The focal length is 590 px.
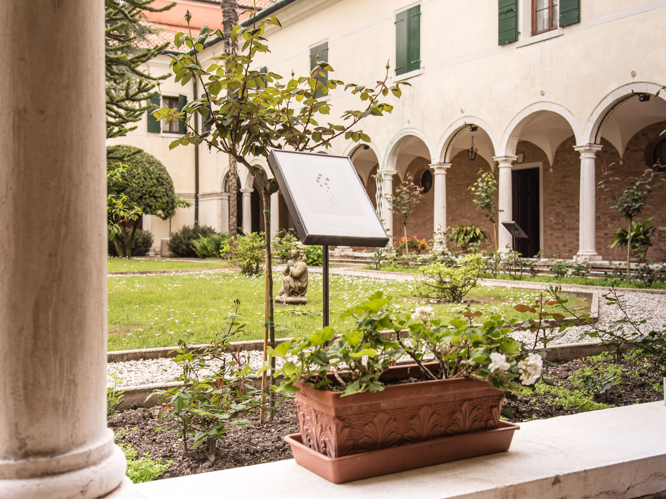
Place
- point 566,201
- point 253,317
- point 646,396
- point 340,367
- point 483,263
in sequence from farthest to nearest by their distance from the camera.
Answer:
point 566,201
point 483,263
point 253,317
point 646,396
point 340,367

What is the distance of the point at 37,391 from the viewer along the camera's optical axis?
1.47 meters

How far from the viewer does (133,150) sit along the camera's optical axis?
19.8m

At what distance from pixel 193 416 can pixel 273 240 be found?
35.2 feet

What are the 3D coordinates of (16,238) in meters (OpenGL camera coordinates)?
(-0.78, 0.03, -1.46)

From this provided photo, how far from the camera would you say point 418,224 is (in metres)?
19.5

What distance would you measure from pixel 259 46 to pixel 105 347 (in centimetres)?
155

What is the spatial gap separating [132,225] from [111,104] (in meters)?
15.2

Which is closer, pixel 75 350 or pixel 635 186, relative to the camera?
pixel 75 350

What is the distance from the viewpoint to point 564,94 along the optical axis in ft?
38.4

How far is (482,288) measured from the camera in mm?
9639

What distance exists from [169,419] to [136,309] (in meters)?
4.61

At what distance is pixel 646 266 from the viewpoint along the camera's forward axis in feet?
32.0

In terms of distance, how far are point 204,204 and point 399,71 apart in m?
10.5

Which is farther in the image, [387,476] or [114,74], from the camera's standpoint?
[114,74]

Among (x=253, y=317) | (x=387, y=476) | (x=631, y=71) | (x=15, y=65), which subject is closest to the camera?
(x=15, y=65)

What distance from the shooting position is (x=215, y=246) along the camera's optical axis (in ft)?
62.0

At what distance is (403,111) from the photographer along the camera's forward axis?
50.1ft

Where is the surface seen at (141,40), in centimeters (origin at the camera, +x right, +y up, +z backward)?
(-672, 733, -2077)

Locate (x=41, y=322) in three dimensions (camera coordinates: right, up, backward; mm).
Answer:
(-723, -181, -1477)

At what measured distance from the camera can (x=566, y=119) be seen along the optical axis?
12.8 metres

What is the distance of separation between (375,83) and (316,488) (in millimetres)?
15245
